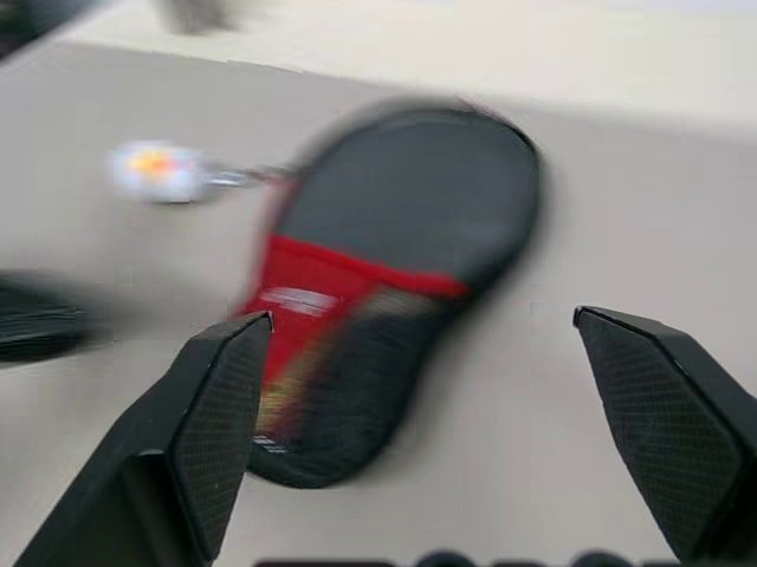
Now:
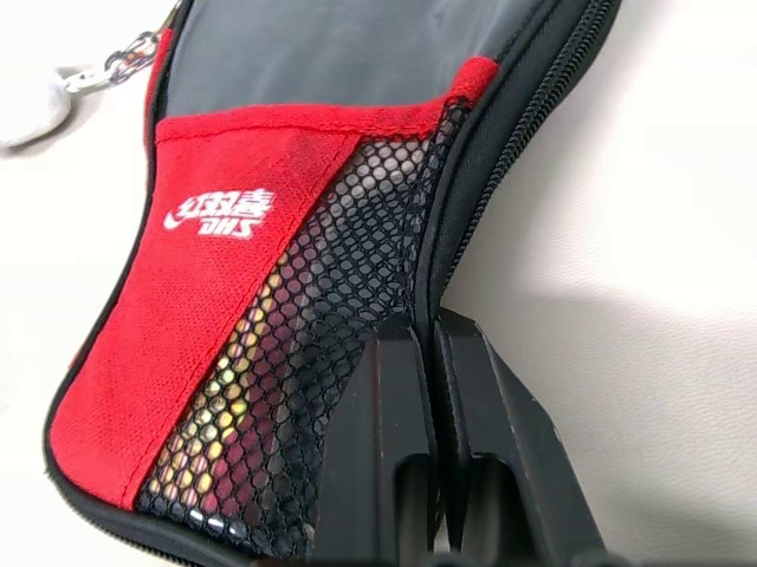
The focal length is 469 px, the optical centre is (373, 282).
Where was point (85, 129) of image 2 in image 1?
[221, 210]
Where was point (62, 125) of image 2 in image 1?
[205, 201]
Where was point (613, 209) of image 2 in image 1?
[491, 369]
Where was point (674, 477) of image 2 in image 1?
[472, 493]
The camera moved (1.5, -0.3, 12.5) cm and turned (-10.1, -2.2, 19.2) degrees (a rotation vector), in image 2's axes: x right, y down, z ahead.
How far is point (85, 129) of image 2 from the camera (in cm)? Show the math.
Same point in image 1: (221, 210)
Lens distortion: small
Corrected for the turn = (221, 210) rotated by (10.1, 2.2, -19.2) degrees = (206, 179)
Parallax in x = 206 - 85 = 121 px
Pixels from centre = 206 - 373 = -167 px
Depth = (focal length × move right - pixels from centre × move ahead) / parallax = (469 × 1.5 - (-167) × 12.5) / 121 = (703.5 - (-2087.5)) / 121 = 2791 / 121 = 23.1 cm
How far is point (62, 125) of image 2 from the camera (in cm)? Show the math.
Same point in image 1: (205, 201)
Lens distortion: small
Corrected for the turn = (205, 201) rotated by (10.1, 2.2, -19.2) degrees = (188, 175)
Parallax in x = 188 - 62 = 126 px
Pixels from centre = 188 - 373 = -185 px
Depth = (focal length × move right - pixels from centre × move ahead) / parallax = (469 × 1.5 - (-185) × 12.5) / 126 = (703.5 - (-2312.5)) / 126 = 3016 / 126 = 23.9 cm
